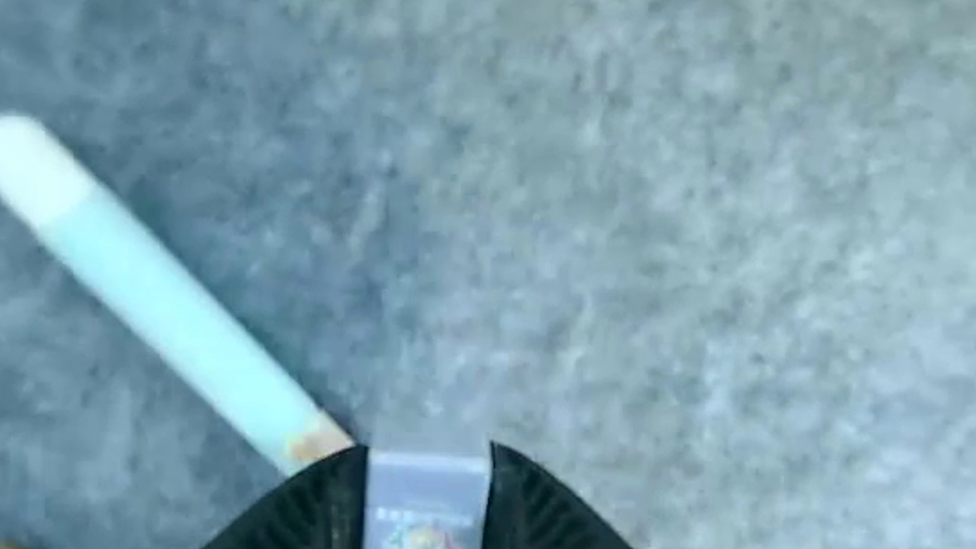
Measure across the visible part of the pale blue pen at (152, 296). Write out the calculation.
Physical span ≈ 1.3 cm
Opposite edges: (126, 323), (184, 265)
Span in the image = √((184 - 126)² + (323 - 265)²) = 82 px
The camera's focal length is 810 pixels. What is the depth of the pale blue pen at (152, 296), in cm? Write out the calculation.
Depth = focal length × physical span / span in the image = 810 × 1.3 / 82 = 12.8 cm
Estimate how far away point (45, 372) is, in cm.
14.2
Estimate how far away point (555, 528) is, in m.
0.109
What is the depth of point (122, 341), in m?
0.139
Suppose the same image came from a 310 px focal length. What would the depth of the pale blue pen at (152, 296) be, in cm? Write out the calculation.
Depth = focal length × physical span / span in the image = 310 × 1.3 / 82 = 4.9 cm
